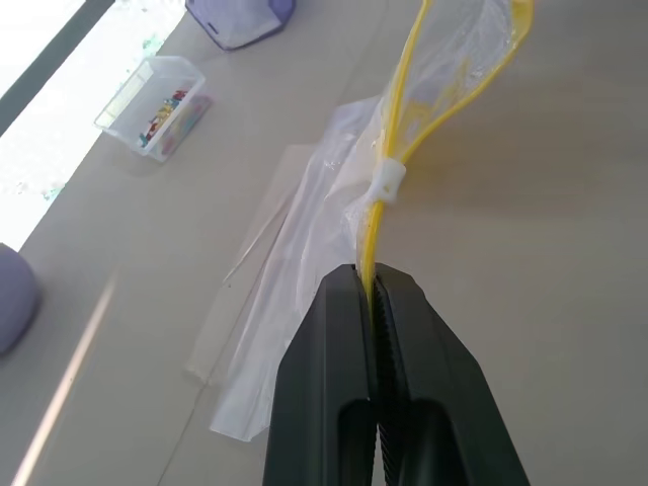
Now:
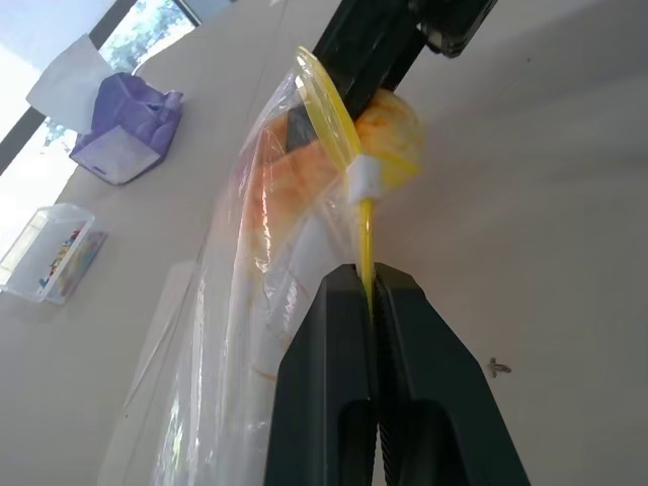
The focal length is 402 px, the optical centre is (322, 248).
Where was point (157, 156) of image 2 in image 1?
[277, 23]
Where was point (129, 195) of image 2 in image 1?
[239, 62]
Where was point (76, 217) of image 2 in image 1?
[184, 74]
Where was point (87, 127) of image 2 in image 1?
out of view
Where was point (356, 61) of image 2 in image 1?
out of view
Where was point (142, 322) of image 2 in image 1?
[250, 198]
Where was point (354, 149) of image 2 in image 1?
moved
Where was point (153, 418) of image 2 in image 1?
[259, 295]
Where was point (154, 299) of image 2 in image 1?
[265, 177]
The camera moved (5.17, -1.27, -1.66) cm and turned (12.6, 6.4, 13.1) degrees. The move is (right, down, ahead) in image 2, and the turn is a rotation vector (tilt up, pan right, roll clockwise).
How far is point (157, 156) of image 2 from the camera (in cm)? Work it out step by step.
In image 1: (277, 23)
Lens distortion: small
Without the rotation = (277, 23) rotated by (-12.6, -6.4, -13.1) degrees = (200, 143)
Parallax in x = 200 − 157 = 43 px
Pixels from centre = 200 − 322 = -122 px
Depth = (focal length × move right − pixels from centre × move ahead) ÷ parallax = (402 × 5.17 − (-122) × (-1.66)) ÷ 43 = (2078.34 − 202.52) ÷ 43 = 1875.82 ÷ 43 = 43.6 cm
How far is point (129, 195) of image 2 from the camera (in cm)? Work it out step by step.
In image 1: (239, 62)
Lens distortion: small
Without the rotation = (239, 62) rotated by (-12.6, -6.4, -13.1) degrees = (169, 183)
Parallax in x = 169 − 129 = 40 px
Pixels from centre = 169 − 322 = -153 px
Depth = (focal length × move right − pixels from centre × move ahead) ÷ parallax = (402 × 5.17 − (-153) × (-1.66)) ÷ 40 = (2078.34 − 253.98) ÷ 40 = 1824.36 ÷ 40 = 45.6 cm
